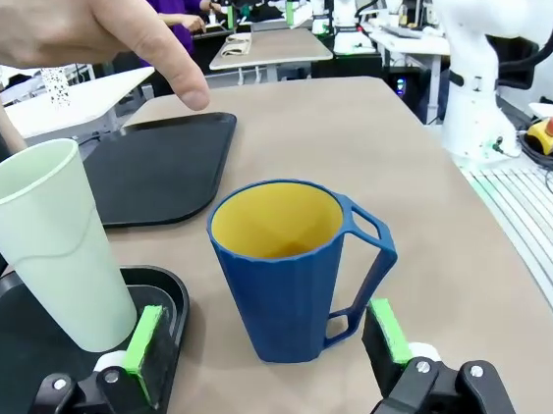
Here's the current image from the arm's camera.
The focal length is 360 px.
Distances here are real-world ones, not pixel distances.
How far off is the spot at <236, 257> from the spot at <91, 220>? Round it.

5 in

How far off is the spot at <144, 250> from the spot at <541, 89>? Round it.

133 in

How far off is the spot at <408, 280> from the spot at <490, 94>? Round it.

22 in

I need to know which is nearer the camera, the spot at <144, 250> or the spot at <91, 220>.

The spot at <91, 220>

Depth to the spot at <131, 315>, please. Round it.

11 in

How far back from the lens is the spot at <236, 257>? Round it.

7 in

